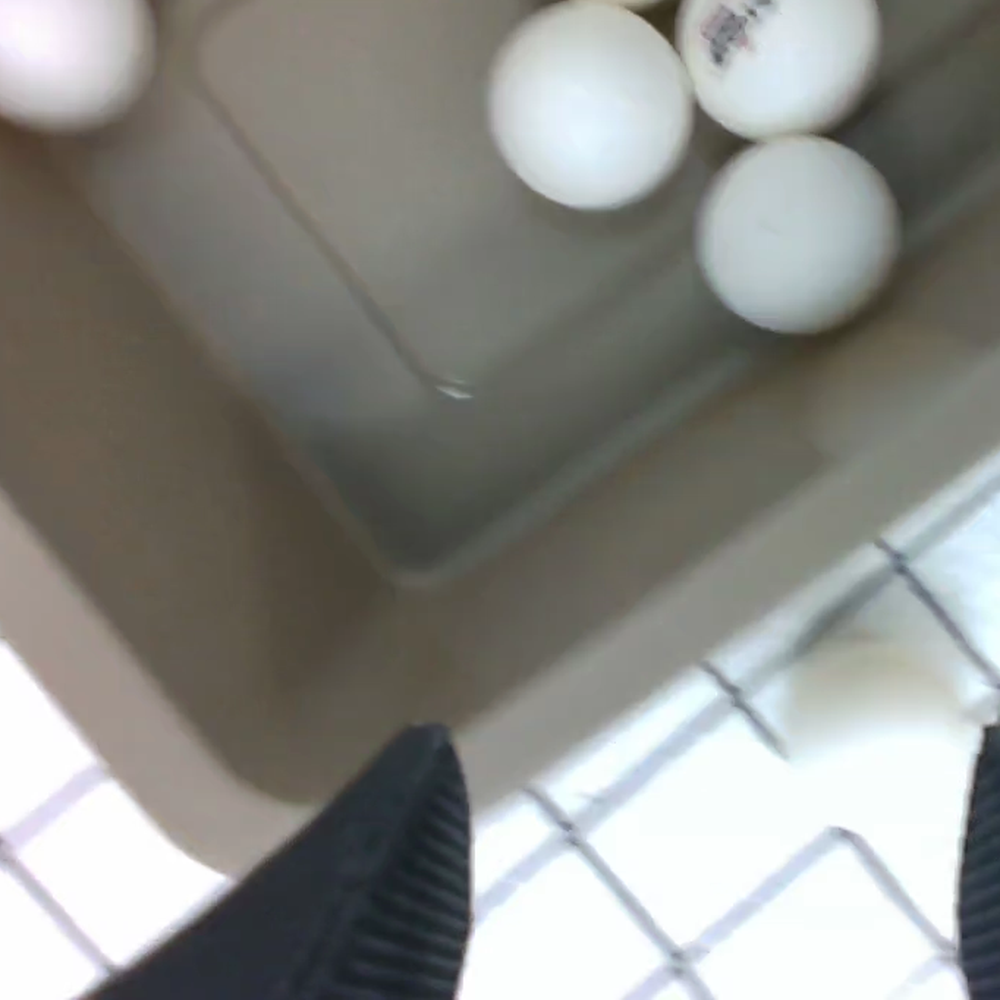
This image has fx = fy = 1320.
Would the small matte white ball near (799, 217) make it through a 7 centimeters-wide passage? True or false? true
